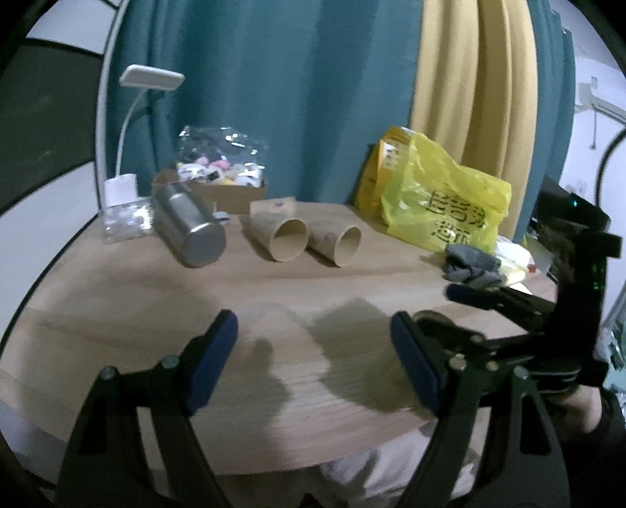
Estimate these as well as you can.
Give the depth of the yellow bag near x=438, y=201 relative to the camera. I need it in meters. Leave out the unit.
0.530
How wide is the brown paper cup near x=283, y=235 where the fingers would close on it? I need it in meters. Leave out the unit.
0.093
